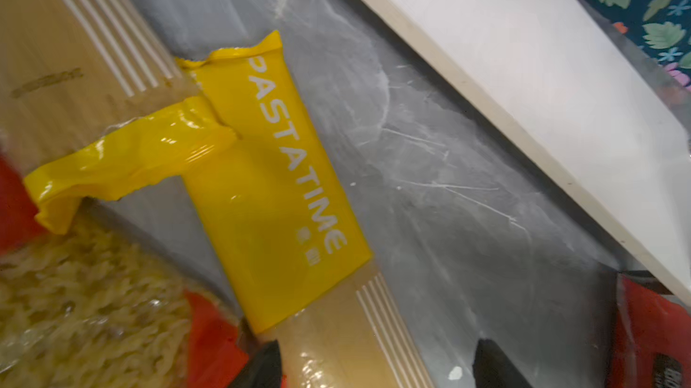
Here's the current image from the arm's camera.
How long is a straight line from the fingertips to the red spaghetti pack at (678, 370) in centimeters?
34 cm.
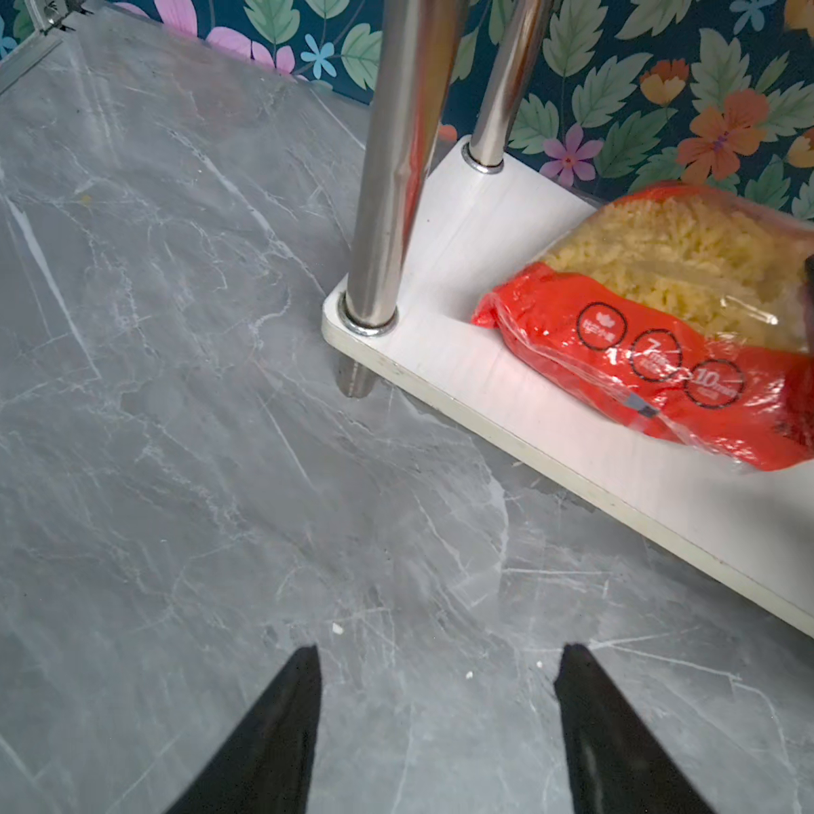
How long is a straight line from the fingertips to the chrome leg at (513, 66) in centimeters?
29 cm.
